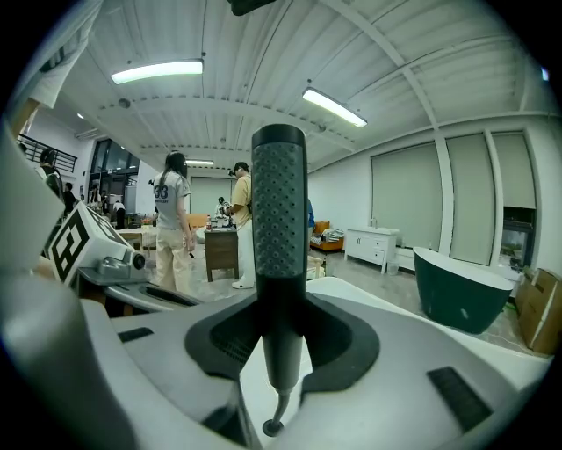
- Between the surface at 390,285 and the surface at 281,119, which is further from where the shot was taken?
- The surface at 281,119, it's more distant.
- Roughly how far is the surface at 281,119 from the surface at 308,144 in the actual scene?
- It comes to 1.41 metres.
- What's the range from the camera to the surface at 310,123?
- It's 2.24 metres away.
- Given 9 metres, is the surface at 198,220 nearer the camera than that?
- yes
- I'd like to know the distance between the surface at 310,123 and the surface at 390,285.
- My estimate is 3.24 metres.
